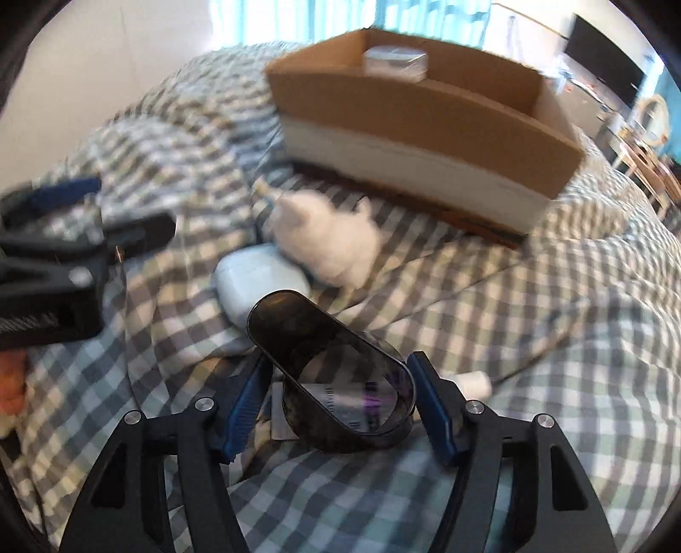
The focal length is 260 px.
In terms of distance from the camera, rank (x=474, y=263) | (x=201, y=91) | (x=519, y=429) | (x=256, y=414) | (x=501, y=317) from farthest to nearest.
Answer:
1. (x=201, y=91)
2. (x=474, y=263)
3. (x=501, y=317)
4. (x=256, y=414)
5. (x=519, y=429)

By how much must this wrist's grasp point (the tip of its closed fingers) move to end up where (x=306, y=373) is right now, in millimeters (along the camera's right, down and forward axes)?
(-19, 10, 3)

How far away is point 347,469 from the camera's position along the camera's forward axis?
0.295 ft

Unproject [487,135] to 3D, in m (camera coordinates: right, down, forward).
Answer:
(0.082, -0.083, 0.112)

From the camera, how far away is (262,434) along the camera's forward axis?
4.54 inches

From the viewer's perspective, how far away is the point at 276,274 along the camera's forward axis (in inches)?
5.56

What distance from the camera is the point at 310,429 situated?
0.095 m

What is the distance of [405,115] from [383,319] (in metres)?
0.120

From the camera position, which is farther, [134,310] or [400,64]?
[400,64]

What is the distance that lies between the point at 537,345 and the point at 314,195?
152mm

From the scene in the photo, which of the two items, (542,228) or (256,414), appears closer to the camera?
(256,414)

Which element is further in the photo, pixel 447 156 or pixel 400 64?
pixel 400 64

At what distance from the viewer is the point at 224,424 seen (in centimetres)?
6.4

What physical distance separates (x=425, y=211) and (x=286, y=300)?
0.141 m

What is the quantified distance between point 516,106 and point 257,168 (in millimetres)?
292

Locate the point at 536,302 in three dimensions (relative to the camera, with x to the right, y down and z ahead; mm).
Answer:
(125, 11, 133)

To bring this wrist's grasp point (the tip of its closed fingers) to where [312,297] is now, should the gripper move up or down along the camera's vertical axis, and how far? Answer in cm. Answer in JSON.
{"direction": "up", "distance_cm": 2.9}

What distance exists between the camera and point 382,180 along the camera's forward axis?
0.599 ft

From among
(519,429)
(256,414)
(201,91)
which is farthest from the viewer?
(201,91)

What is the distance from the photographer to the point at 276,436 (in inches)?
4.49

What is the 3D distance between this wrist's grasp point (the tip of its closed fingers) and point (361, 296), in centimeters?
4.0

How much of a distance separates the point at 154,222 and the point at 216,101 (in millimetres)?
200

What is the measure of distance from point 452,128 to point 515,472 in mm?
162

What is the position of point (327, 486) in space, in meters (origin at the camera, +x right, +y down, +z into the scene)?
(-0.006, 0.082, 0.084)

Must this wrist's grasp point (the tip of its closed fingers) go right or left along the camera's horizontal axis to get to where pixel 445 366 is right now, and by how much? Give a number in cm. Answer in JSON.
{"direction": "right", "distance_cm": 5.7}

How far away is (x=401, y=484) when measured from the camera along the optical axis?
2.87 inches

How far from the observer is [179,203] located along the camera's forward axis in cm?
13.2
